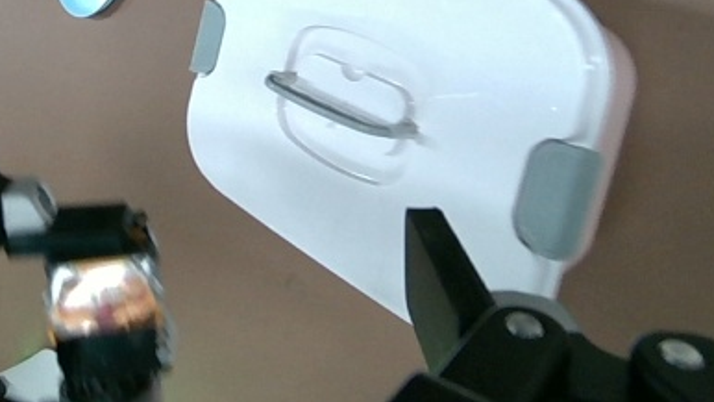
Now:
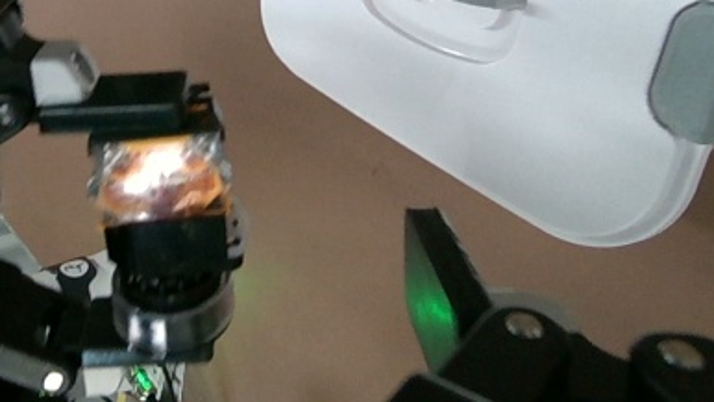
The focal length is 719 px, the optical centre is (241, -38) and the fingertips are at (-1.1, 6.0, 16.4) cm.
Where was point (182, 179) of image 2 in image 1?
[122, 295]
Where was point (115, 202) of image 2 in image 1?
[66, 315]
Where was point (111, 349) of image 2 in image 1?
out of view
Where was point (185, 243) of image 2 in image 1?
[123, 351]
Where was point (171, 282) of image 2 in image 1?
[110, 386]
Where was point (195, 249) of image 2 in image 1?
[130, 356]
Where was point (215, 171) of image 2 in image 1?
[149, 288]
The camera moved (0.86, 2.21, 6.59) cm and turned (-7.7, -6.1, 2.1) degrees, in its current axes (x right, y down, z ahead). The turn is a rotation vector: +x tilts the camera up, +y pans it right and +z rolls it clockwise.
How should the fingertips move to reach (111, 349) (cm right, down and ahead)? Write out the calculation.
Match in image 1: out of view, so can't triangulate
Estimated depth ≈ 18.3 cm
Right of the camera = (x - centre x) · depth / focal length = (111 - 241) · 18.3 / 719 = -3.3 cm
Down from the camera = (y - centre y) · depth / focal length = (349 - (-38)) · 18.3 / 719 = 9.8 cm
From the fingertips = (right, down, depth) - fingertips = (-3.3, 9.8, 18.3) - (-1.1, 6.0, 16.4) = (-2.2, 3.8, 1.9) cm
Between the fingers? no
